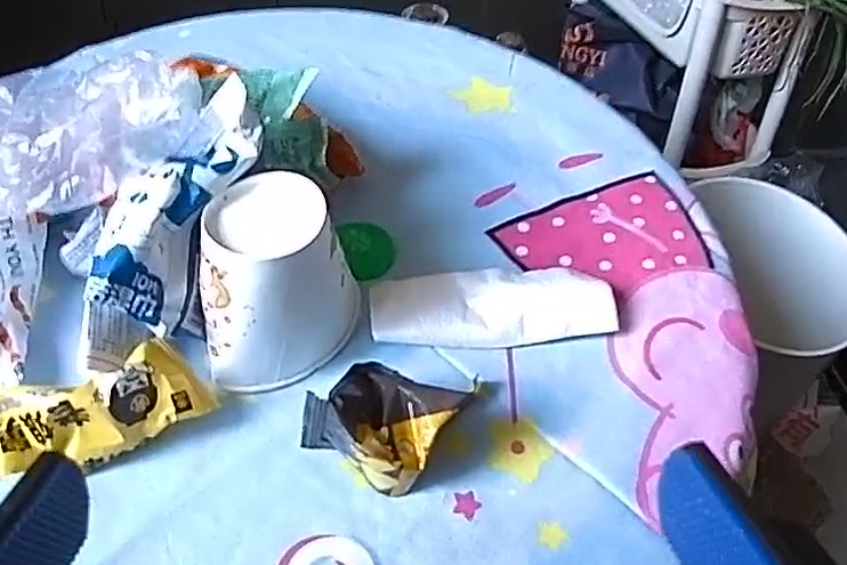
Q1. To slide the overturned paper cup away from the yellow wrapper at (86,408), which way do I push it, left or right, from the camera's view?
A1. right

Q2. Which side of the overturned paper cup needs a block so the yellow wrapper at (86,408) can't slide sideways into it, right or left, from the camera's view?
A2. left

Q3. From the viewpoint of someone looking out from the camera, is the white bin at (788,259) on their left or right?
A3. right

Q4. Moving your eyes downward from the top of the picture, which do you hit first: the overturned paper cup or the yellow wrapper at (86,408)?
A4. the overturned paper cup

